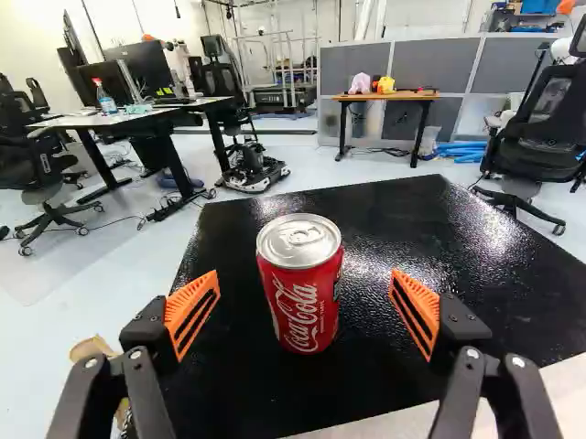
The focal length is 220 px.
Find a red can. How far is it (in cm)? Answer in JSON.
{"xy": [302, 296], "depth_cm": 13.8}
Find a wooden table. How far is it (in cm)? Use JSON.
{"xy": [394, 96], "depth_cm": 210.9}
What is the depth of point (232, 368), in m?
0.18
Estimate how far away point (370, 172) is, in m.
2.42
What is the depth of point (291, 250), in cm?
13.3
